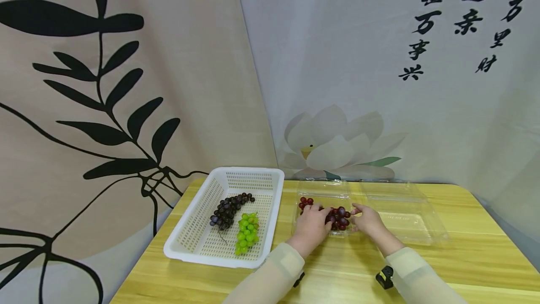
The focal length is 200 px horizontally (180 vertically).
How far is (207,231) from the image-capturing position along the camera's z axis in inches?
24.30

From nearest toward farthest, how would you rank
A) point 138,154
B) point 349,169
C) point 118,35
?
point 118,35 → point 138,154 → point 349,169

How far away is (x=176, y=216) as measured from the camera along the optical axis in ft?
2.321

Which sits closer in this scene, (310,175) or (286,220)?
(286,220)

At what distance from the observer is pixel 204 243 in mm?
588

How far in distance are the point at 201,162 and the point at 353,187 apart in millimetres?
570

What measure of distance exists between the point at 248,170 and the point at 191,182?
10.78 inches

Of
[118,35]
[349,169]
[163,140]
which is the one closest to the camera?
[118,35]

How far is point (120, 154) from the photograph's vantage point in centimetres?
51.6

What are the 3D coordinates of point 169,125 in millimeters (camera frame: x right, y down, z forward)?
(-332, -94, 643)

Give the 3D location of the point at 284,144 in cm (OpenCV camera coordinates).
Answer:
(3.5, -2.8, 66.6)

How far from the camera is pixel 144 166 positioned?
1.997 ft

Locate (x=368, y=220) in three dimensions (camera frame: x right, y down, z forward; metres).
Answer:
(0.224, 0.177, 0.475)

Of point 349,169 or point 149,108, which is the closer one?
point 149,108

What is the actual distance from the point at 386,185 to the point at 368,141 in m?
0.205

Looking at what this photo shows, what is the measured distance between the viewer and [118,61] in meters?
0.486

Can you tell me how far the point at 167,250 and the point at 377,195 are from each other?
0.628m

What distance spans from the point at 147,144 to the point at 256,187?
379 mm

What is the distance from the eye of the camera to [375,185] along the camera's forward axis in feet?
2.323

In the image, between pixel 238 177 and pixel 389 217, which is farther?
pixel 238 177

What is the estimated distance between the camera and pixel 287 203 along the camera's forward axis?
656 mm

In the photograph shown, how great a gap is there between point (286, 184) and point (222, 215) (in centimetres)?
25.9

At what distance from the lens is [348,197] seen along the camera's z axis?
2.132 ft
